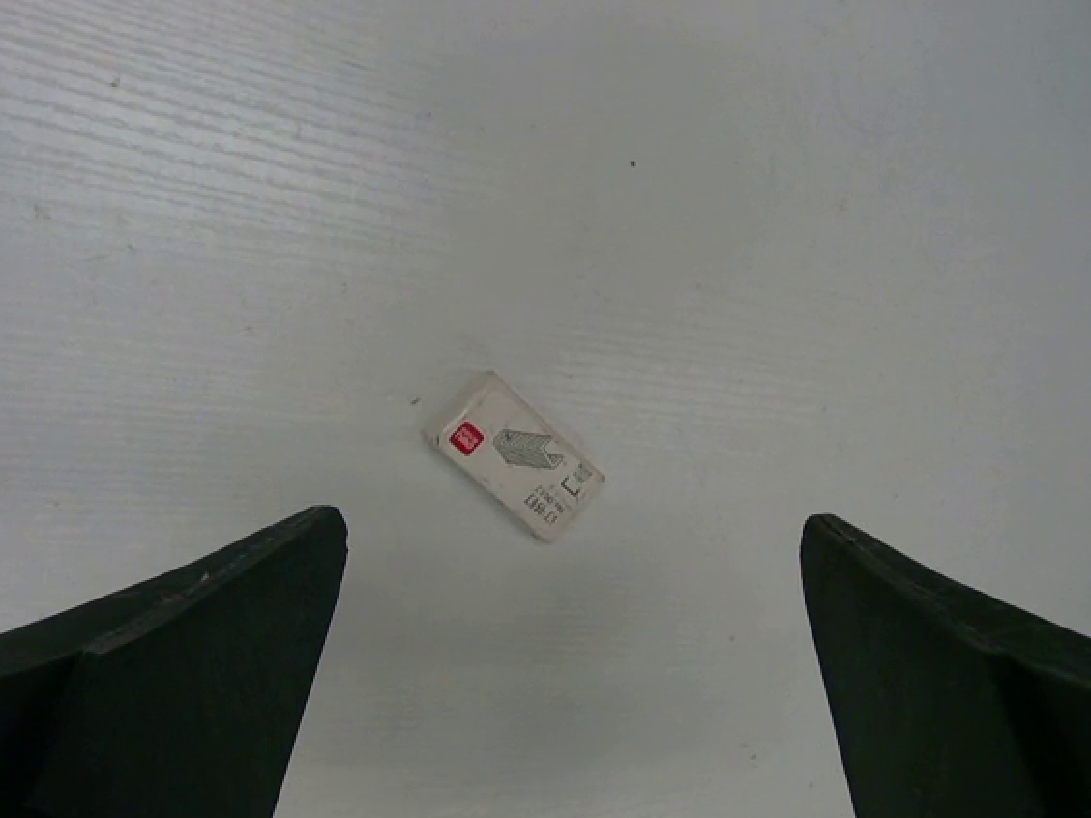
Operator: distance camera the table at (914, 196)
A. 309 mm
B. 150 mm
C. 639 mm
D. 1319 mm
Robot: A
Operator: I'd like to know the width of the small eraser.
A. 15 mm
B. 55 mm
C. 29 mm
Robot: C
Operator: If you measured the small eraser with a tape, what would you get along its longest side?
A. 54 mm
B. 34 mm
Robot: A
